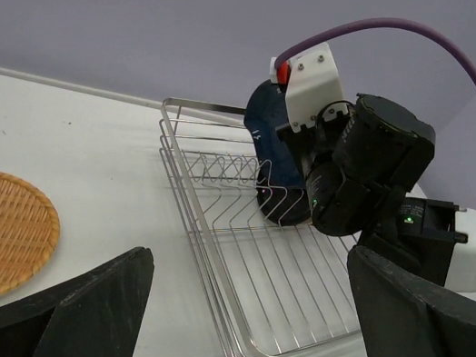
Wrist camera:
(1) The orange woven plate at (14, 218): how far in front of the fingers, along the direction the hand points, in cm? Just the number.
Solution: 17.5
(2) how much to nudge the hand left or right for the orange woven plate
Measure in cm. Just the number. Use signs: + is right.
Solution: -28.6
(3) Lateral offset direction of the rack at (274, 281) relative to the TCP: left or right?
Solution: right
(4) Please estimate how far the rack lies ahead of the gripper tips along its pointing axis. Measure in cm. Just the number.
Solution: 17.6
